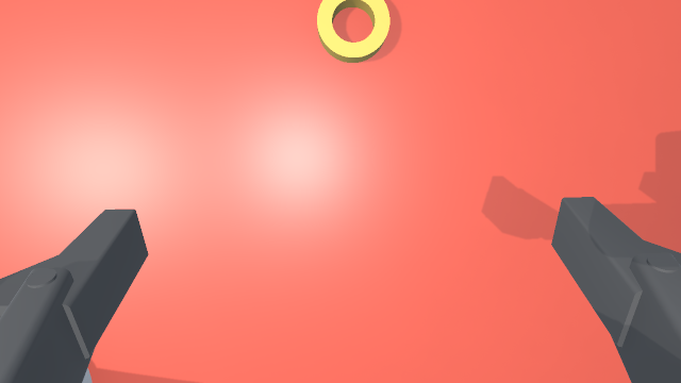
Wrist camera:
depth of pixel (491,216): 39 centimetres
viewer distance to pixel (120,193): 38 centimetres
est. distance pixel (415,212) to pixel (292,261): 11 centimetres
